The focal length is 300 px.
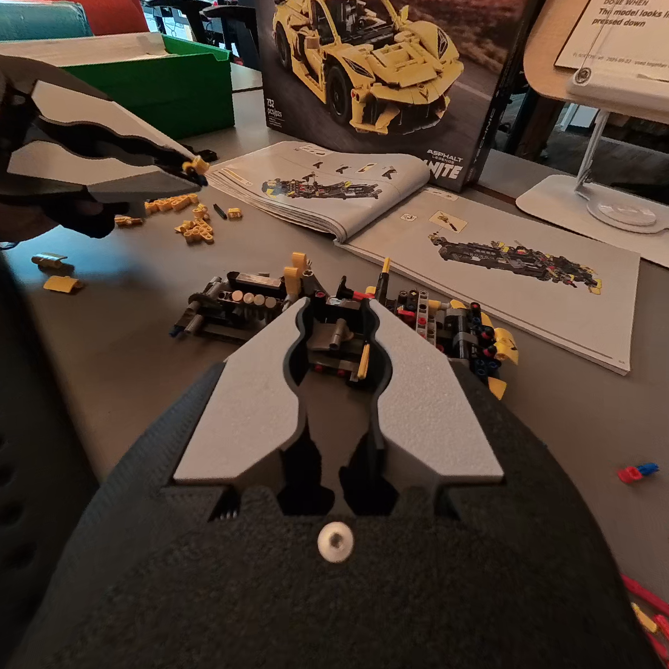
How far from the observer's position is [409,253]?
308 mm

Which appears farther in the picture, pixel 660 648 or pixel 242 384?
pixel 660 648

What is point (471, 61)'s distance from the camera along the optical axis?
0.325 metres

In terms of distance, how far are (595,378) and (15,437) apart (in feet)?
1.192

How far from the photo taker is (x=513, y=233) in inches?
13.46

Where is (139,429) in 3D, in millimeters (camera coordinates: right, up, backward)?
(-118, -57, -188)

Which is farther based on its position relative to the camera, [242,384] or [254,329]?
[254,329]

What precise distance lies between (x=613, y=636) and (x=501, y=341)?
6.97 inches

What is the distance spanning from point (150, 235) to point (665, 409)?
0.464m

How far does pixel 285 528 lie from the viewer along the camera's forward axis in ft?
0.170

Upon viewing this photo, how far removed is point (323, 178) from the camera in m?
0.416

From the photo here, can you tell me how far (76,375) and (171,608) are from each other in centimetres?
22.7

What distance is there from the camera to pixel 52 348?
227mm

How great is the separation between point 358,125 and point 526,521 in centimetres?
52.1

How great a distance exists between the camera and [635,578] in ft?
0.472

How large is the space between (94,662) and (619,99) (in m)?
0.449

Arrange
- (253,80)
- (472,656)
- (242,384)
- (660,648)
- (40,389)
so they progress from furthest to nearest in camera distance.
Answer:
1. (253,80)
2. (40,389)
3. (660,648)
4. (242,384)
5. (472,656)

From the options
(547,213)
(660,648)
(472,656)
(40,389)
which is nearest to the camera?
(472,656)

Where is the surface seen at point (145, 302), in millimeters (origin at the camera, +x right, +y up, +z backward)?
(-157, 28, -259)

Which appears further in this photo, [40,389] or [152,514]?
[40,389]

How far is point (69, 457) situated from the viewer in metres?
0.165

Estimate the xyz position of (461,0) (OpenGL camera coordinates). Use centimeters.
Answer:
(13.0, 34.1, -30.3)

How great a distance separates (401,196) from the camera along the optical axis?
14.49 inches
